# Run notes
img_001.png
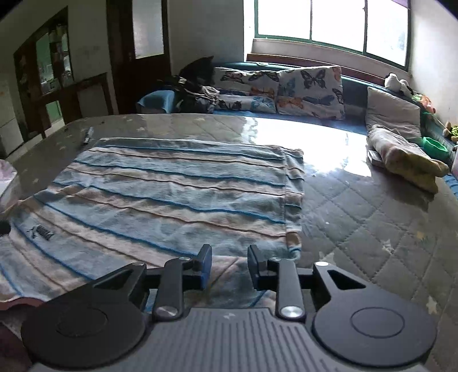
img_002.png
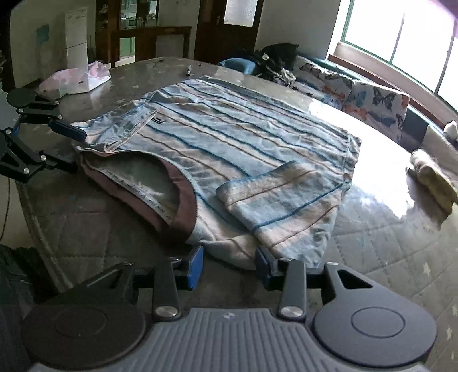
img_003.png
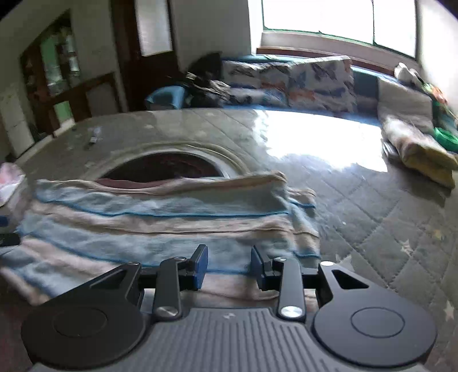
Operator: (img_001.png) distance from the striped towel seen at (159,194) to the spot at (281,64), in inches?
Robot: 77.6 inches.
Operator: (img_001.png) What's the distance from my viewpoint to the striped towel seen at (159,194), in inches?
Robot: 10.3 inches.
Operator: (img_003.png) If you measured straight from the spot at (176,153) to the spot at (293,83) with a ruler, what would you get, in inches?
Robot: 60.1 inches.
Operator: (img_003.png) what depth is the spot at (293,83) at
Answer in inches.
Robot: 57.6 inches.
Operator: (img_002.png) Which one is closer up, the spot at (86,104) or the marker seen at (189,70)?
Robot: The spot at (86,104).
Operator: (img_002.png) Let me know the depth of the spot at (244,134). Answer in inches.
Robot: 12.7 inches.
